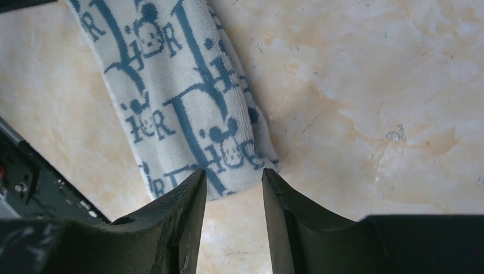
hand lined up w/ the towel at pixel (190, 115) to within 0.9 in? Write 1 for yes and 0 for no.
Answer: 0
